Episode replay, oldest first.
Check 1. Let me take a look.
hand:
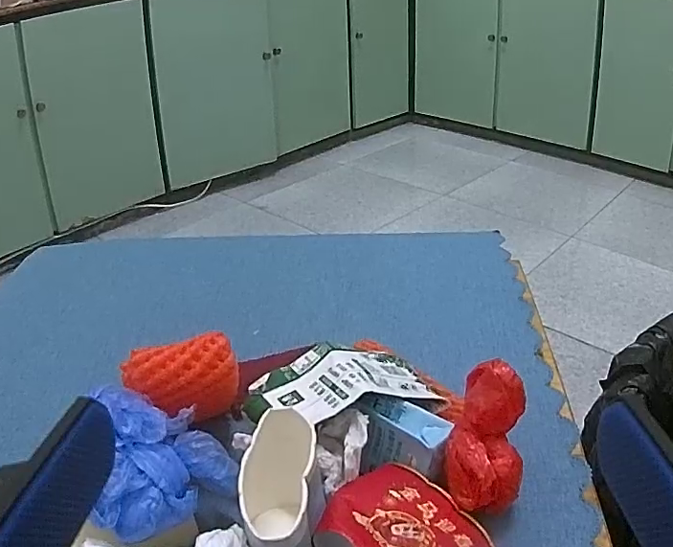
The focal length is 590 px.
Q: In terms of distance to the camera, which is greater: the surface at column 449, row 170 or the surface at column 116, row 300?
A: the surface at column 449, row 170
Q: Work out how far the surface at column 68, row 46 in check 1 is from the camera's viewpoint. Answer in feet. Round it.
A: approximately 5 feet
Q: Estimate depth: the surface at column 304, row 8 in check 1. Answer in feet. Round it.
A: approximately 7 feet
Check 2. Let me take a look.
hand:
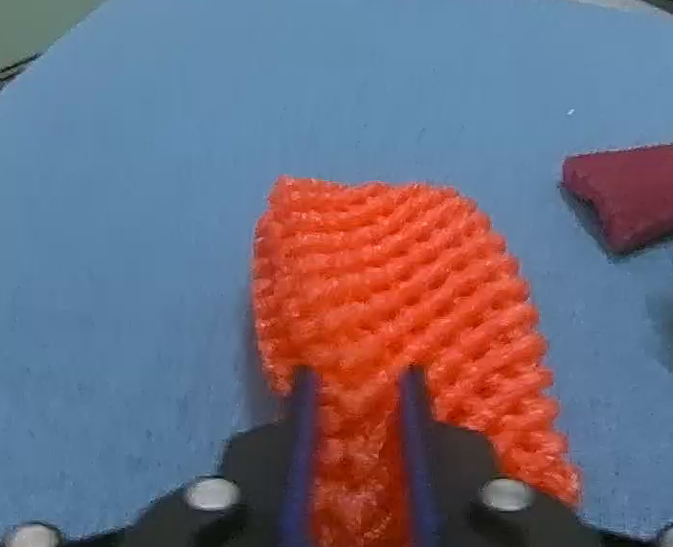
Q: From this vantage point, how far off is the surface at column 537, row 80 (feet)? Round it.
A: approximately 1 foot
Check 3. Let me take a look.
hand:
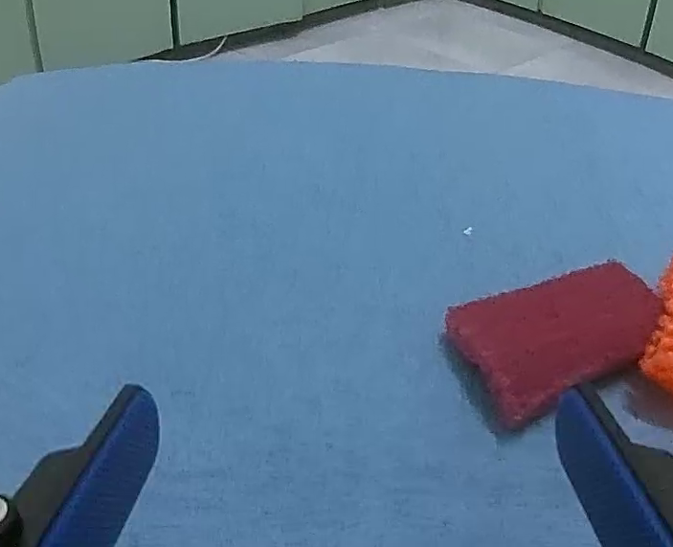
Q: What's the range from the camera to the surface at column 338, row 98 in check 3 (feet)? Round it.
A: approximately 1 foot
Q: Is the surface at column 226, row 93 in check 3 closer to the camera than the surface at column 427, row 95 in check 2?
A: no
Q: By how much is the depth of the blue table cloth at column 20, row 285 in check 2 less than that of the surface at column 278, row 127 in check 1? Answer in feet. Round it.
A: 7 feet
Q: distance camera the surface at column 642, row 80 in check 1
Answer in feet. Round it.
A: approximately 6 feet
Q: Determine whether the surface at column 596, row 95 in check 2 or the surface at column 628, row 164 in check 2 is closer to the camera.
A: the surface at column 628, row 164 in check 2
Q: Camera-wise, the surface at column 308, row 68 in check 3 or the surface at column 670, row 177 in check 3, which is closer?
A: the surface at column 670, row 177 in check 3
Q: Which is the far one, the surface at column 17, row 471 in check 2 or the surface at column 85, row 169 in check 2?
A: the surface at column 85, row 169 in check 2
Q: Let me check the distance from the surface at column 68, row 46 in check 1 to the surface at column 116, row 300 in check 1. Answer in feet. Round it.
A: approximately 4 feet
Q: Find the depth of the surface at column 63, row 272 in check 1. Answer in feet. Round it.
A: approximately 2 feet
